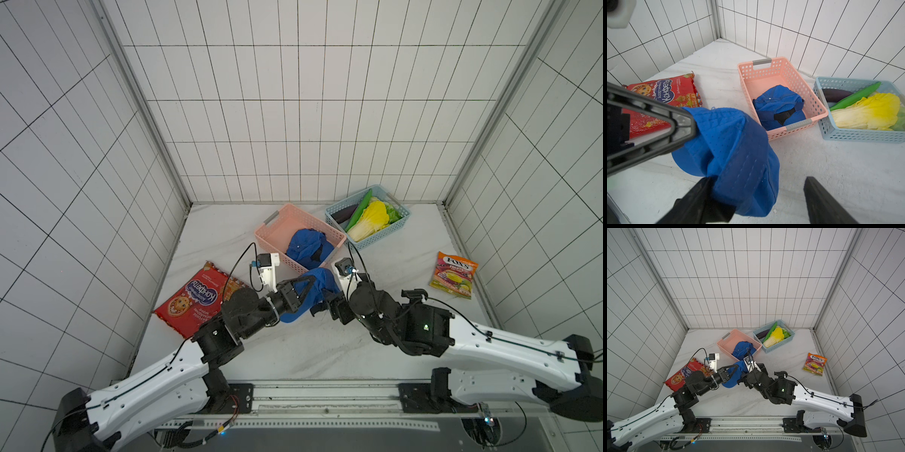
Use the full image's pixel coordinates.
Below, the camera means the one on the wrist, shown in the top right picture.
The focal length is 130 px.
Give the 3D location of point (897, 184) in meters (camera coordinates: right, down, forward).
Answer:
(0.388, 0.185, 0.335)

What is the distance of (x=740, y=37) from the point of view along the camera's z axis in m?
0.72

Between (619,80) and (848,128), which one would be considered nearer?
(848,128)

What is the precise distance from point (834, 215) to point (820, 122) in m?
0.40

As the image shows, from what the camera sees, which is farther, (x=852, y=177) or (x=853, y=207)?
(x=852, y=177)

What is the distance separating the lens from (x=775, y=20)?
1.850 feet

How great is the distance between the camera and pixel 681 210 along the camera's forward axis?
0.06 m

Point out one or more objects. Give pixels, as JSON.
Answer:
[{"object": "cap", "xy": [738, 145]}]

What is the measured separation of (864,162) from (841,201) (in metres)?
0.14

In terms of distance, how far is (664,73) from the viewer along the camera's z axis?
550 millimetres

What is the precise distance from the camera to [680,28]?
58.2 cm

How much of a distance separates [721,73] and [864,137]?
574 millimetres

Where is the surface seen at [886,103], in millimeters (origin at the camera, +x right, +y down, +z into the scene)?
(378, -22, 356)

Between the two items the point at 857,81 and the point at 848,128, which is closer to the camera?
the point at 848,128

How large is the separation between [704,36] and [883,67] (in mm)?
840

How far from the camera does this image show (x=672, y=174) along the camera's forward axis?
331 mm

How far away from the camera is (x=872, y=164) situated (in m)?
0.36

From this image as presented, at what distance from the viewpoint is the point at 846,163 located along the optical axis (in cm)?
36.3
